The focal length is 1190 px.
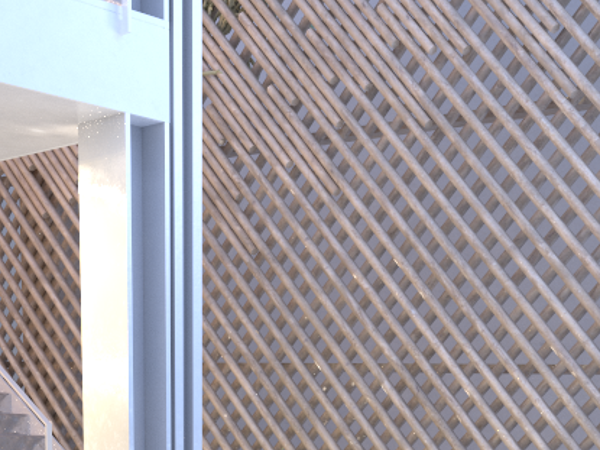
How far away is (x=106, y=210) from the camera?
226cm

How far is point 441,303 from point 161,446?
1936 millimetres

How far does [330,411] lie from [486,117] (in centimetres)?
108

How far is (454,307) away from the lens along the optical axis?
560cm

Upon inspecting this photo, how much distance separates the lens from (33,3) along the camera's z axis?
215cm

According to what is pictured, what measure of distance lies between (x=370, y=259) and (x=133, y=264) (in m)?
1.94

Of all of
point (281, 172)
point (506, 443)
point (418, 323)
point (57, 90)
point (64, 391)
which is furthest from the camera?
point (64, 391)

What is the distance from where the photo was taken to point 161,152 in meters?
2.29

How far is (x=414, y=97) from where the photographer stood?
13.6 ft

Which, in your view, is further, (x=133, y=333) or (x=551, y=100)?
(x=551, y=100)

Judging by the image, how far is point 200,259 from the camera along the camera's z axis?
2.30 metres

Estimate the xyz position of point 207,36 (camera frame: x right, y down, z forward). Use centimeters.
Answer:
(-32, -62, 480)

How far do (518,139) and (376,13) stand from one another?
2.37ft

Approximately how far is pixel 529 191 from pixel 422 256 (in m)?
0.43

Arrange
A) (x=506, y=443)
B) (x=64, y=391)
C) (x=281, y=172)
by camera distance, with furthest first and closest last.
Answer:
(x=64, y=391), (x=281, y=172), (x=506, y=443)

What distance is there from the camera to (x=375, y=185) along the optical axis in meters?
4.19

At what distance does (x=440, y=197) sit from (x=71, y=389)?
2.17 metres

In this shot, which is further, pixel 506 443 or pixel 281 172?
pixel 281 172

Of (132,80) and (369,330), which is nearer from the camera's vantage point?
(132,80)

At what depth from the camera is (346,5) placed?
436 centimetres

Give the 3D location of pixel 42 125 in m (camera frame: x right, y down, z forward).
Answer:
(-0.45, -0.15, 2.37)

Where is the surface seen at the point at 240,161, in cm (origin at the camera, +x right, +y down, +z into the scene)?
(-21, -20, 471)

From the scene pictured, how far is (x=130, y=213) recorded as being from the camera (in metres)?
2.22
